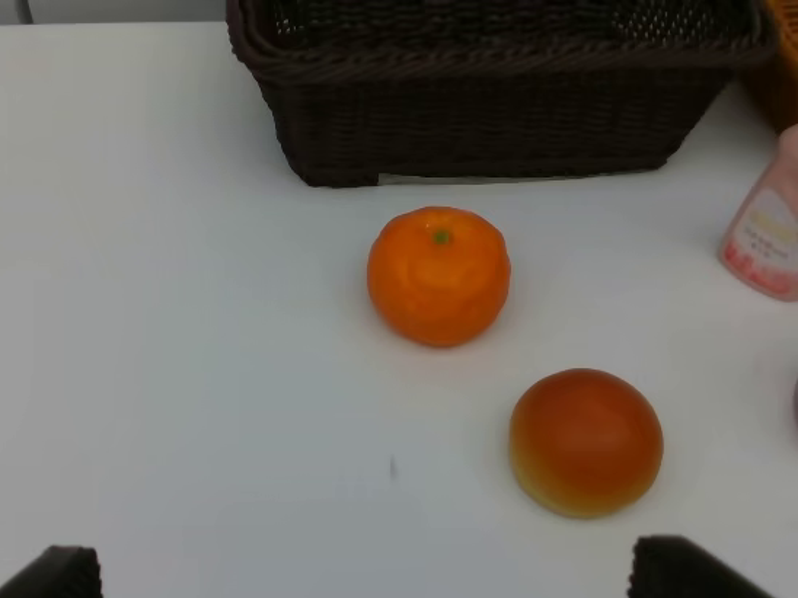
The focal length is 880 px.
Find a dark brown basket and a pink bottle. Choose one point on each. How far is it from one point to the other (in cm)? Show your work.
Dark brown basket: at (424, 88), depth ≈ 44.1 cm
Pink bottle: at (760, 243), depth ≈ 44.0 cm
Offset in the image plane ≈ 18.3 cm
Depth offset = 44.1 − 44.0 = 0.1 cm
Distance = √(offset in the image plane² + depth offset²) = √(18.3² + 0.1²) = 18.3 cm
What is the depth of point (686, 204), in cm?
50.1
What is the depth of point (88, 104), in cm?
54.1
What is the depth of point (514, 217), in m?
0.492
